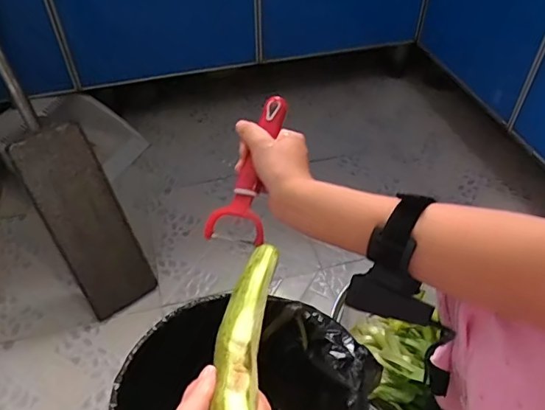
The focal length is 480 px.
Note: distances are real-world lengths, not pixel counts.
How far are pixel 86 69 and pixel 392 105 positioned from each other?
1.08 m

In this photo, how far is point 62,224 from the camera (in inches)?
29.70

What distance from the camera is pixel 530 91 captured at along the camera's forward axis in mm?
894

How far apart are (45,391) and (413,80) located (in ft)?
3.66

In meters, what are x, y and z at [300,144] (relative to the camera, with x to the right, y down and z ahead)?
(0.027, -0.059, 0.463)

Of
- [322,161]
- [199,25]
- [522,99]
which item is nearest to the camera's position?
[522,99]

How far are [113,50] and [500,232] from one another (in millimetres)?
1600

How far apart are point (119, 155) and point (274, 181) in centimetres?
75.5

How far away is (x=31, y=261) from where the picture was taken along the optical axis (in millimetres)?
885

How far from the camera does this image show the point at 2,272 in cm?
87.1

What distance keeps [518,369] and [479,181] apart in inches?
27.46

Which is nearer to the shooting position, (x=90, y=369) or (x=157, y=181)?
(x=90, y=369)

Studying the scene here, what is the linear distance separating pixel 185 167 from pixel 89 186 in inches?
13.00

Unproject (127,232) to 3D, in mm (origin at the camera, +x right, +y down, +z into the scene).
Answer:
(-250, 47, 819)

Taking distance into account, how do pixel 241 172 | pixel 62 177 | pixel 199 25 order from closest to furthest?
pixel 241 172, pixel 62 177, pixel 199 25

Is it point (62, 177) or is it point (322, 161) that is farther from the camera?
point (322, 161)

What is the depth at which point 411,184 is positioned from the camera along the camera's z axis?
1023 mm

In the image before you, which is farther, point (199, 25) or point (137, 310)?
point (199, 25)

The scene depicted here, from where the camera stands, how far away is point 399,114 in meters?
1.24

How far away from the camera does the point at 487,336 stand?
0.36 m

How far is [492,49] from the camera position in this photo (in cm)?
119.9

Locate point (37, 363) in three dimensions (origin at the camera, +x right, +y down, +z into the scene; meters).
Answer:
(-0.373, 0.252, 0.757)

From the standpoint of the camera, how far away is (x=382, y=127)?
1200 mm
